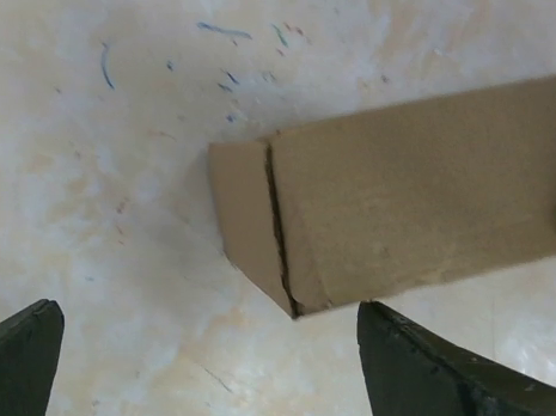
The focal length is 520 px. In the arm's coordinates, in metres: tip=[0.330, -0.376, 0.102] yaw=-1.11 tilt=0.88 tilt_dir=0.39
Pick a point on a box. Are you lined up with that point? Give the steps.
Box: pixel (391, 200)
Where the gripper would land, going straight down: (190, 292)
Gap right in the picture ≈ 0.046 m
Gap up in the picture ≈ 0.032 m
Picture right, in the arm's axes = (cos(yaw), sin(yaw)) = (cos(-1.11), sin(-1.11)) = (0.445, -0.896)
Picture up, in the arm's axes = (-sin(yaw), cos(yaw)) = (0.896, 0.445)
Move = gap right × picture right + gap up × picture up = 0.046 × (0.445, -0.896) + 0.032 × (0.896, 0.445) = (0.049, -0.027) m
New position = tip + move = (0.330, -0.376) + (0.049, -0.027) = (0.379, -0.403) m
Length of the move = √(0.049² + (-0.027)²) = 0.056 m
Lined up (within 0.02 m)? 0.056 ≥ 0.02, so no
